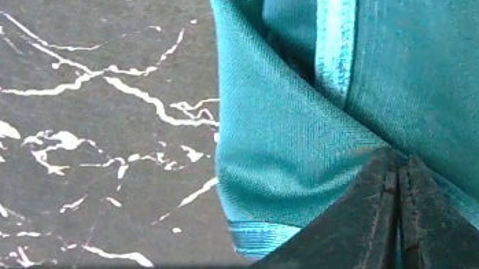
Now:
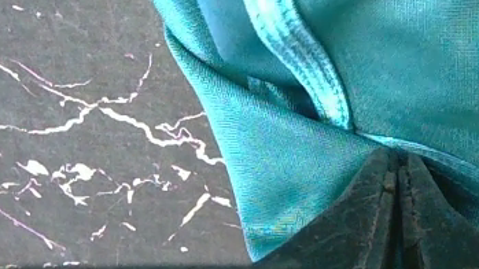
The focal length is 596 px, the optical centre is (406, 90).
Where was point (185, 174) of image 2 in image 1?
[196, 156]
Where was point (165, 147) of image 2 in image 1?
[178, 126]
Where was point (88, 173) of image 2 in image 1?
[73, 142]
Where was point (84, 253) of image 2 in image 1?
[48, 224]
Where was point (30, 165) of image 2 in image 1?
out of view
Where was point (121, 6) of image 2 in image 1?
out of view
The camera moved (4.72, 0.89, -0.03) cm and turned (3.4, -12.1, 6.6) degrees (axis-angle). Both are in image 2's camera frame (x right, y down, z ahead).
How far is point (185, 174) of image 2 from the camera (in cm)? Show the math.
Same point in image 1: (196, 156)
Lens distortion: small
With the camera's turn undone = (196, 156) rotated by (-3.4, 12.1, -6.6) degrees = (339, 204)
Shift in x = 339 − 185 = 154 px
Pixels from centre = 339 − 406 = -67 px
Depth = (focal length × move right − pixels from centre × move ahead) / shift = (596 × 4.72 − (-67) × (-0.03)) / 154 = (2813.12 − 2.01) / 154 = 2811.11 / 154 = 18.3 cm
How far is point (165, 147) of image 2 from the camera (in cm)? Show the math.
Same point in image 1: (178, 126)
Lens distortion: small
With the camera's turn undone = (178, 126) rotated by (-3.4, 12.1, -6.6) degrees = (319, 177)
Shift in x = 319 − 165 = 154 px
Pixels from centre = 319 − 406 = -87 px
Depth = (focal length × move right − pixels from centre × move ahead) / shift = (596 × 4.72 − (-87) × (-0.03)) / 154 = (2813.12 − 2.61) / 154 = 2810.51 / 154 = 18.3 cm
